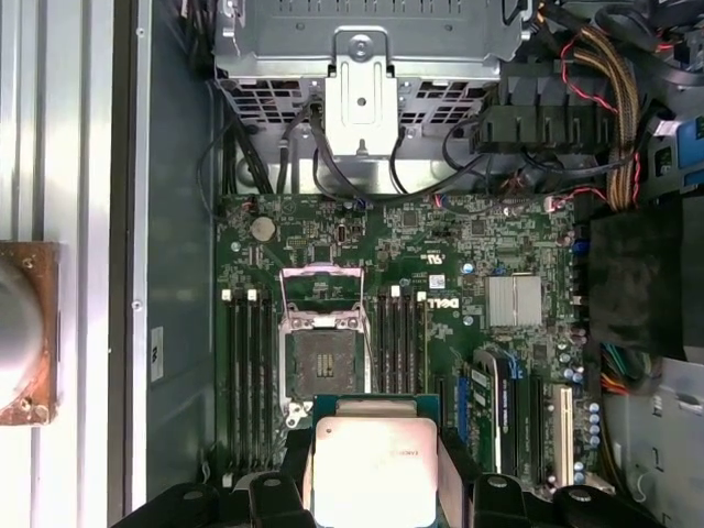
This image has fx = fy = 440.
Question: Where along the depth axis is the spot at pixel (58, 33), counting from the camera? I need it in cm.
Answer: 39.3cm.

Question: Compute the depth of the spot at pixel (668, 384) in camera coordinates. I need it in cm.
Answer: 29.9cm.

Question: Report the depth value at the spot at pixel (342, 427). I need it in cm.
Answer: 14.8cm.

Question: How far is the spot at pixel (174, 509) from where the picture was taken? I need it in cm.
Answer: 9.5cm.

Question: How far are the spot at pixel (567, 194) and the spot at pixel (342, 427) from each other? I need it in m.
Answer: 0.316m.

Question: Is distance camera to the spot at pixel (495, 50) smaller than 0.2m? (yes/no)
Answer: No.

